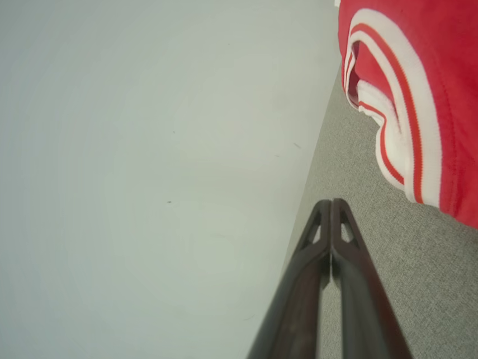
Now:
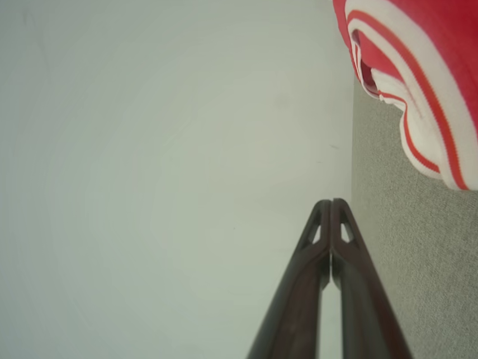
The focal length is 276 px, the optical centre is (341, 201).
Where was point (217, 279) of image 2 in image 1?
[143, 241]
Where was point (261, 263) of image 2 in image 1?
[196, 235]
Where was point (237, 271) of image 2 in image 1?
[167, 237]
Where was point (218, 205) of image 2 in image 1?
[166, 162]
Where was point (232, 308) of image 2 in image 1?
[151, 276]
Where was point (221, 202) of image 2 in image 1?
[169, 160]
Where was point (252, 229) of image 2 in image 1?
[196, 197]
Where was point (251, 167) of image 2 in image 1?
[212, 133]
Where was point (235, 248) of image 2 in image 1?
[171, 212]
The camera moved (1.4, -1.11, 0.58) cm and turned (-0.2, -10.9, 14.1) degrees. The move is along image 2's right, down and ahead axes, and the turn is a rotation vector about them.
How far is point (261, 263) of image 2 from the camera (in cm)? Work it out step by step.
In image 1: (196, 235)
Lens distortion: small
With the camera's turn undone = (196, 235) rotated by (0.2, 10.9, -14.1) degrees = (268, 257)
Disparity in x = 268 - 261 = 7 px, too small to triangulate
Depth ~ 62.8 cm
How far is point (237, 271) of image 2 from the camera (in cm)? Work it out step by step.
In image 1: (167, 237)
Lens distortion: small
With the camera's turn undone = (167, 237) rotated by (0.2, 10.9, -14.1) degrees = (245, 264)
Disparity in x = 245 - 237 = 8 px, too small to triangulate
Depth ~ 62.5 cm
